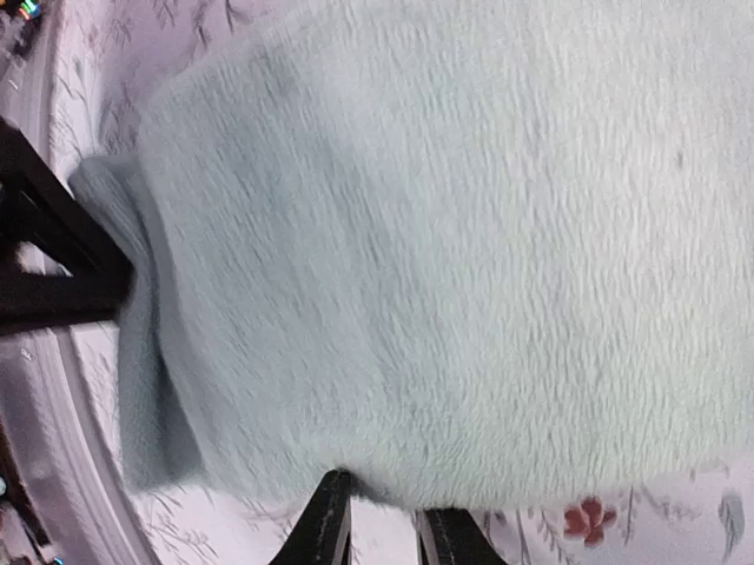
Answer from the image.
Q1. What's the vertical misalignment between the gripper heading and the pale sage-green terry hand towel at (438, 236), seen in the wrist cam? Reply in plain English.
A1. In the end effector's frame, the pale sage-green terry hand towel's up/down displacement from the approach line is 2.4 inches up.

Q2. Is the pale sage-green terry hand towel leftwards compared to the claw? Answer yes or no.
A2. no

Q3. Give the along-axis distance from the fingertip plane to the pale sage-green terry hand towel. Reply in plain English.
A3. The gripper's remaining advance to be level with the pale sage-green terry hand towel is 0.5 inches.

